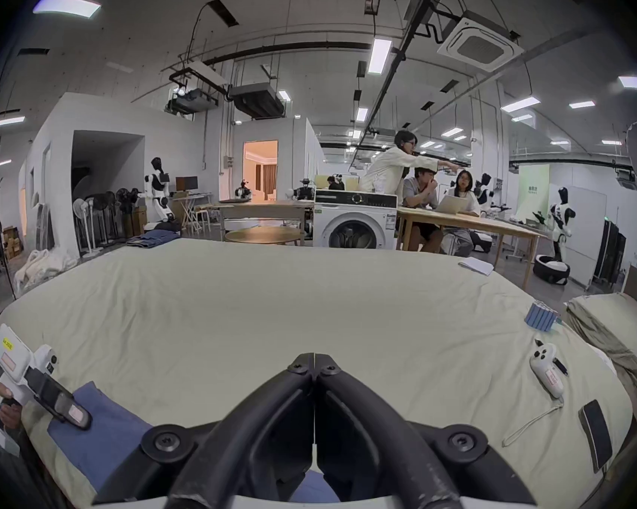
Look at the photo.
Question: From this vantage point, how far off is pixel (443, 417) in m?
Answer: about 0.20m

Question: So how far away from us is pixel (249, 192) in this picture in m?
Answer: about 3.69m

Question: depth from camera for pixel (203, 125)
Answer in m.
Answer: about 4.99m

Question: Can you tell if pixel (374, 108) is more than 10m away from the camera? Write 1 for yes and 0 for no.
Answer: 0

Question: Along the viewing direction, how far away is pixel (360, 127) in m?
Answer: about 7.74m

Question: quick check: pixel (312, 108) or pixel (236, 134) closer to cam?
Answer: pixel (236, 134)

